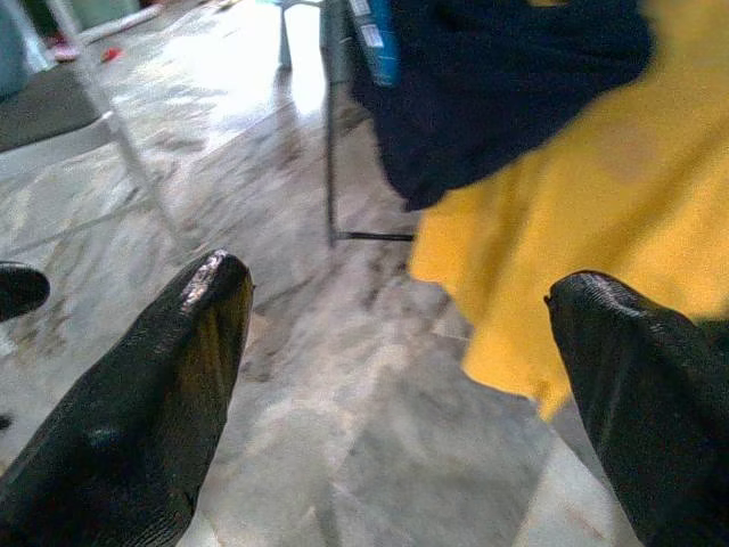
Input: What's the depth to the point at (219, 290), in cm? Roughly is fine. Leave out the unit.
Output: 8
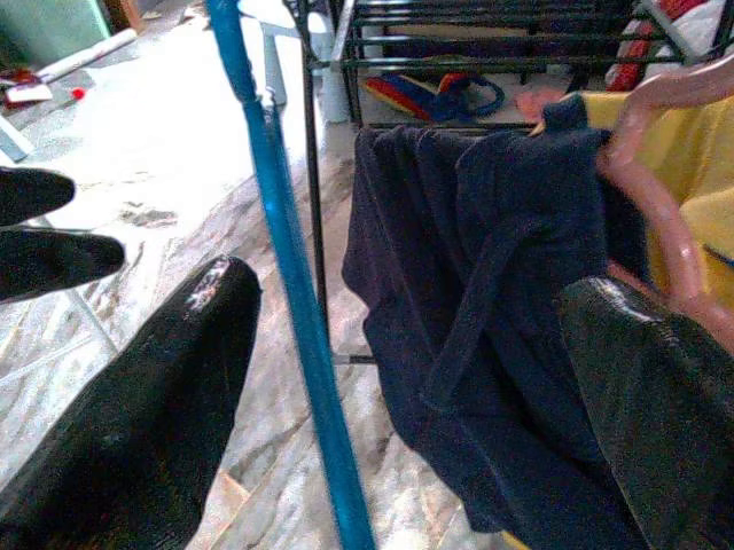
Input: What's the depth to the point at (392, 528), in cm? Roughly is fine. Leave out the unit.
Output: 72
